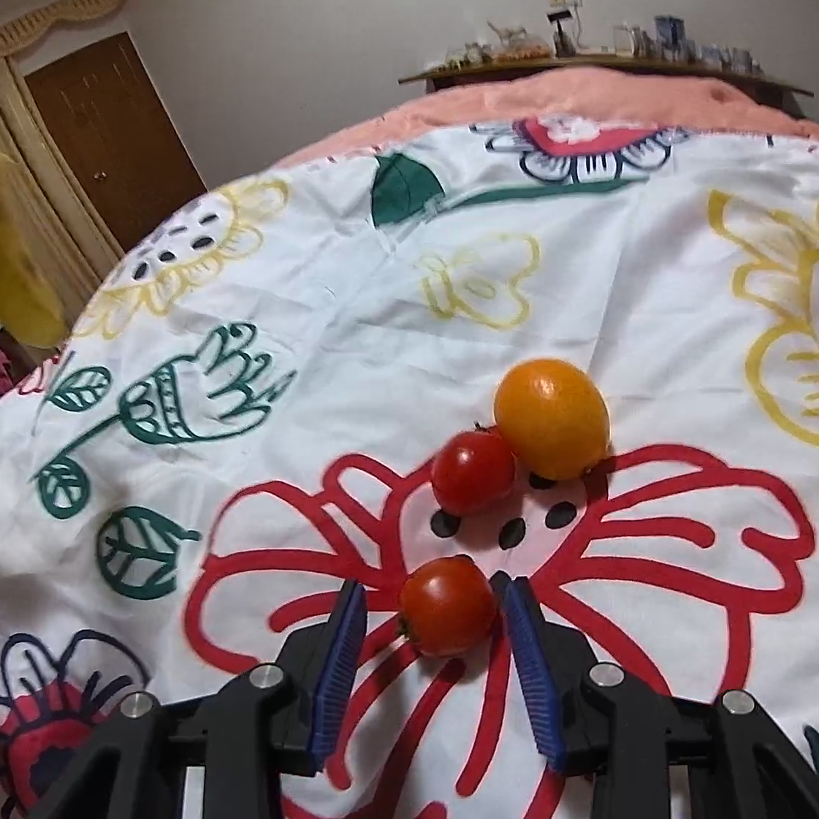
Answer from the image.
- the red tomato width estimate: 1 in
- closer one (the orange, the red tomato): The red tomato
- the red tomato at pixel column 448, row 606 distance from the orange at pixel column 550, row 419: 3 in
